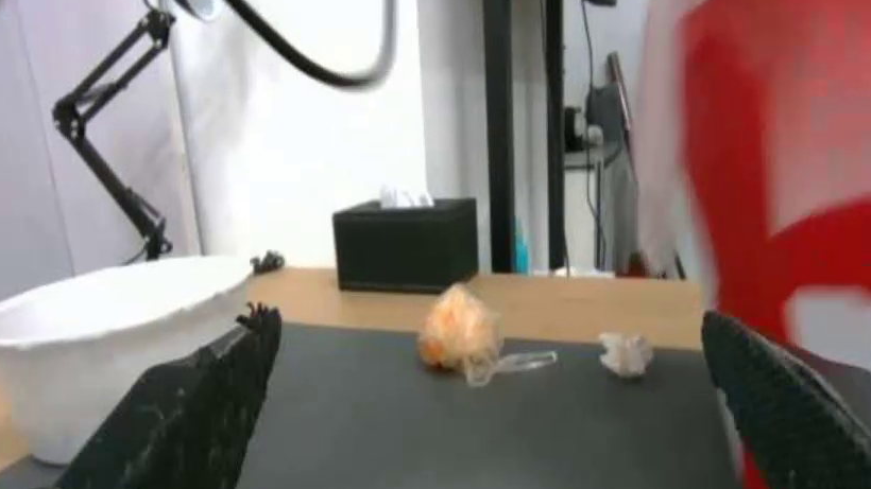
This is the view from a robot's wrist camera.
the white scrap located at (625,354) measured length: 0.046 metres
